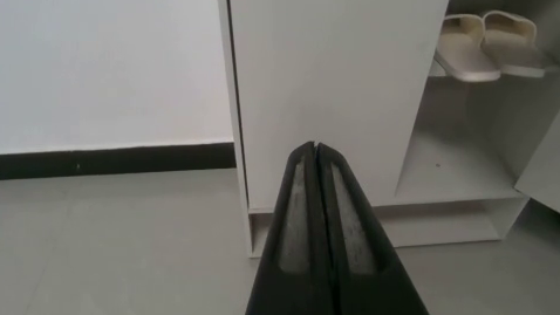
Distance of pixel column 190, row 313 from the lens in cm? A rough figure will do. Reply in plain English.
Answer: Approximately 63 centimetres.
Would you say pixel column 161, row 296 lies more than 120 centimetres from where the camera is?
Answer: No.
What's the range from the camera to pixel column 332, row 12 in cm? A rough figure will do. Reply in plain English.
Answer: I'd say 40 centimetres.
